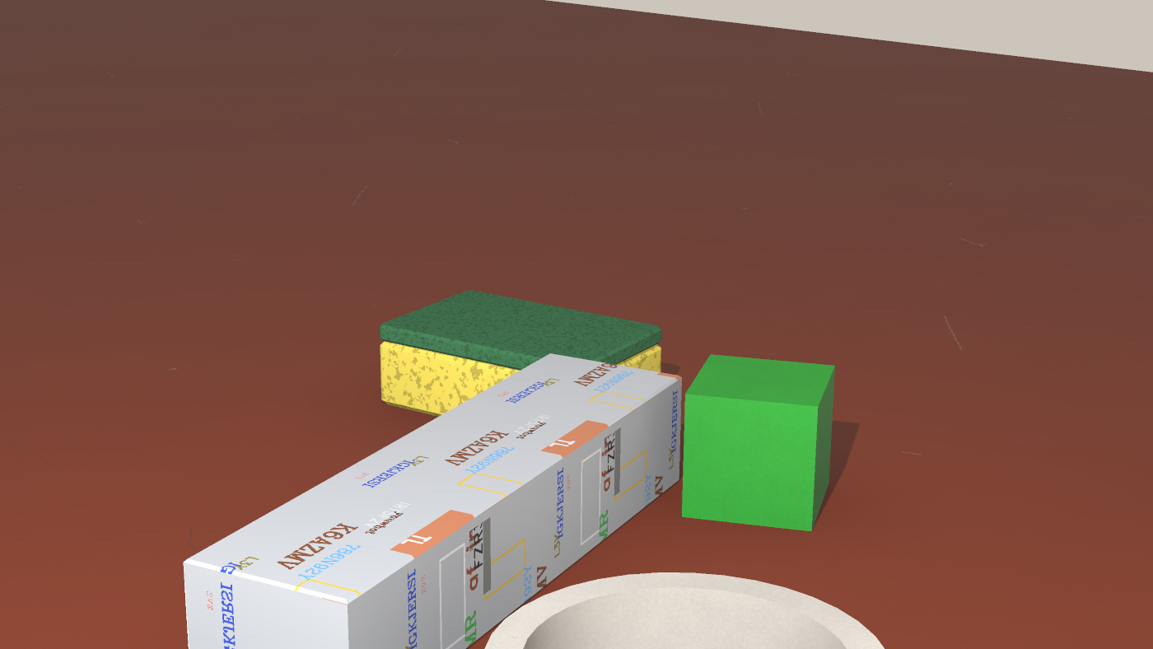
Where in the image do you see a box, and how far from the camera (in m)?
[446,518], 0.457 m

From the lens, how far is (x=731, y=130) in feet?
3.77

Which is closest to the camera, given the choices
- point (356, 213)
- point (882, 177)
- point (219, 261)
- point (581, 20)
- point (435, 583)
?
point (435, 583)

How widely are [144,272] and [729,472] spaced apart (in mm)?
370

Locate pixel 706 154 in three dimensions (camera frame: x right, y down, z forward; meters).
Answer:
(0.078, -0.102, 1.076)

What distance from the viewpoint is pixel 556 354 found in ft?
1.93

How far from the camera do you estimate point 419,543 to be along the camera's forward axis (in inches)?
17.40

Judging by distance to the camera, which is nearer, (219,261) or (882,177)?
(219,261)

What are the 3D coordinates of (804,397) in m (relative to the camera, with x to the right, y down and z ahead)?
(0.068, 0.022, 0.538)

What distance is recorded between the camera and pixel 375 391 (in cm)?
66.0

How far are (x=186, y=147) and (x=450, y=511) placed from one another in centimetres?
67.3

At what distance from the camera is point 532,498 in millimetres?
487

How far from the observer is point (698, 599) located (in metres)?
0.45

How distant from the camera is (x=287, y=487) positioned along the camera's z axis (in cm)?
57.2

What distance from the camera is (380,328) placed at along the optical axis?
637 millimetres

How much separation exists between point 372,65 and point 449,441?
0.92 m

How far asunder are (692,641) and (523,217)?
1.605 feet

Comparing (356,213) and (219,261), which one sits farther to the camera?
(356,213)
